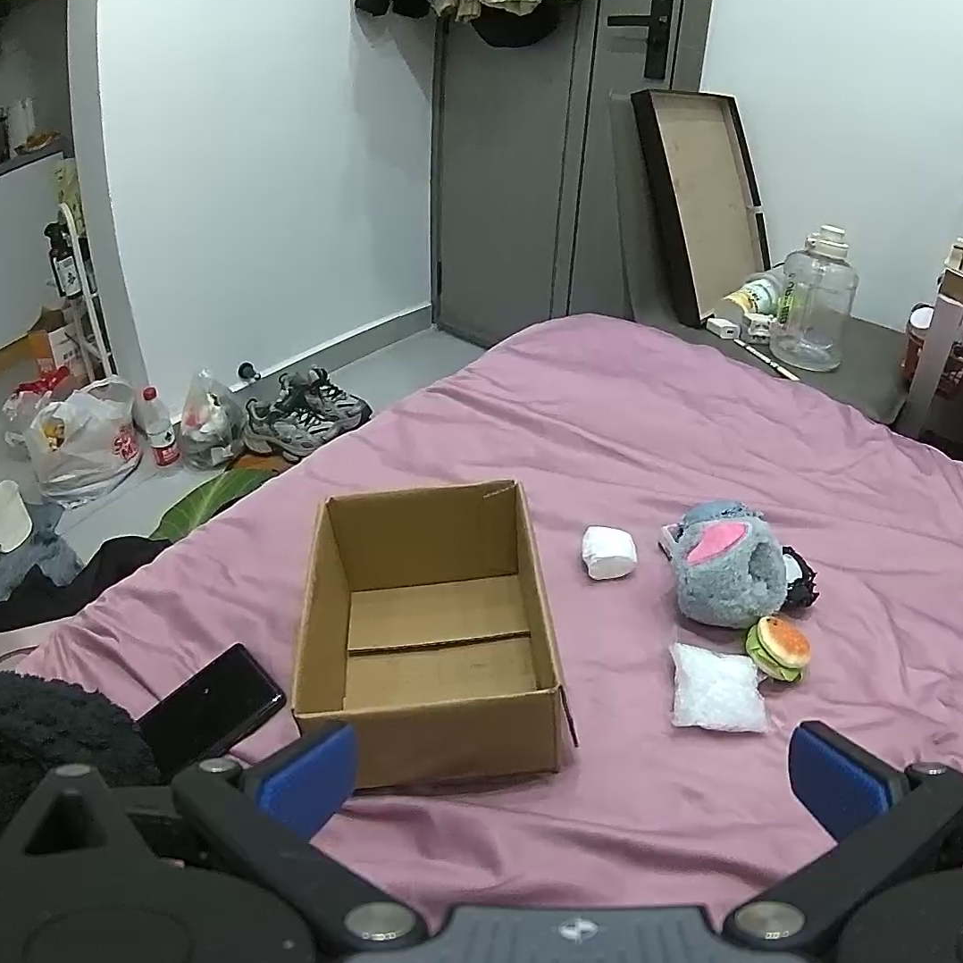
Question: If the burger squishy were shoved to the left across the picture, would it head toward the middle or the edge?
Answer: the middle

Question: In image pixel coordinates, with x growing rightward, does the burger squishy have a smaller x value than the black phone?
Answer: no

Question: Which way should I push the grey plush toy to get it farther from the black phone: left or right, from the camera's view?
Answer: right

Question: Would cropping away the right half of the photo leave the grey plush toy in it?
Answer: no

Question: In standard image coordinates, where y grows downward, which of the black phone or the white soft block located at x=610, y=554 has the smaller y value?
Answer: the white soft block

